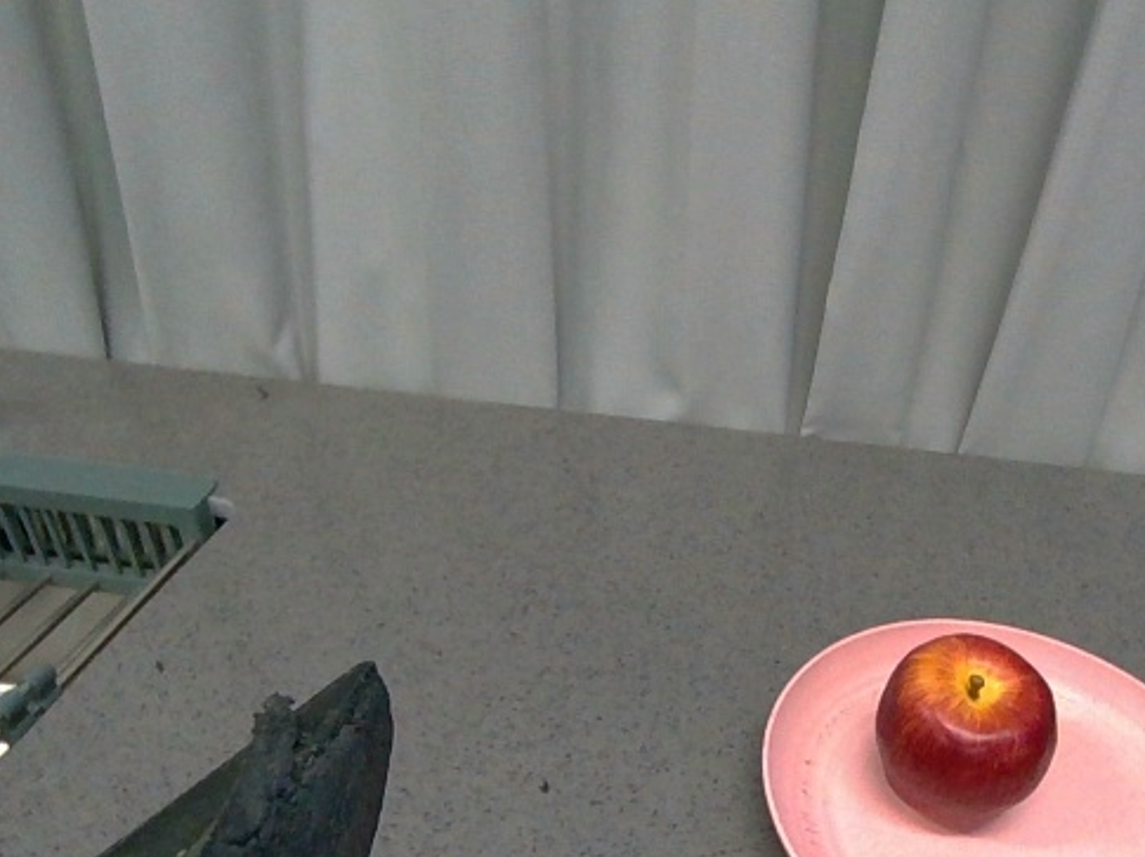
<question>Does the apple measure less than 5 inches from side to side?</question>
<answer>Yes.</answer>
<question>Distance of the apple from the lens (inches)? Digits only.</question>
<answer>16</answer>
